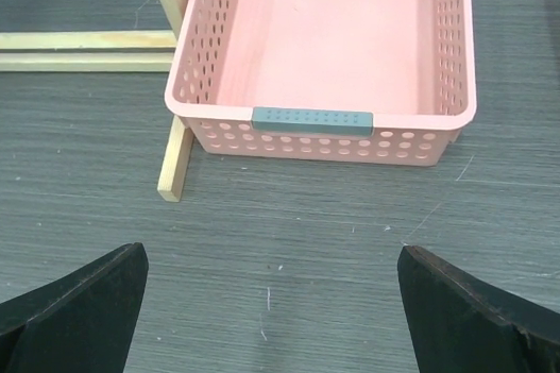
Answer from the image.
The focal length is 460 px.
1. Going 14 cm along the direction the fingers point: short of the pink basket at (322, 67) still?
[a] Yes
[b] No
a
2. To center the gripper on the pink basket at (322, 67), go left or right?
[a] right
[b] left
a
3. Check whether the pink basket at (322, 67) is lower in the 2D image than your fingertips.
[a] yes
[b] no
b
